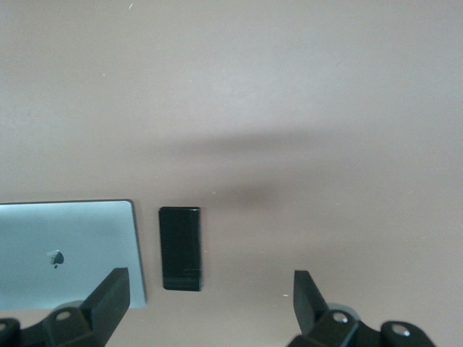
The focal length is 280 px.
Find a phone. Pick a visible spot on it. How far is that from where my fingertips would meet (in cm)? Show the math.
Where the fingertips would meet: pixel (214, 276), depth ~ 16.4 cm
Phone: pixel (179, 248), depth ~ 49.6 cm
Ahead = object depth - fingertip depth = 49.6 - 16.4 = 33.2 cm
Right of the fingertips ~ -8.4 cm
Down from the fingertips ~ 7.1 cm
Distance = sqrt(ahead**2 + right**2 + down**2) = sqrt(33.2**2 + (-8.4)**2 + 7.1**2) = 35.0 cm
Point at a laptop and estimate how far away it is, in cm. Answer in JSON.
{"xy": [69, 254], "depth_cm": 50.9}
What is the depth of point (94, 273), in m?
0.516
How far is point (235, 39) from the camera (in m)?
0.423
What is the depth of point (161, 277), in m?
0.519
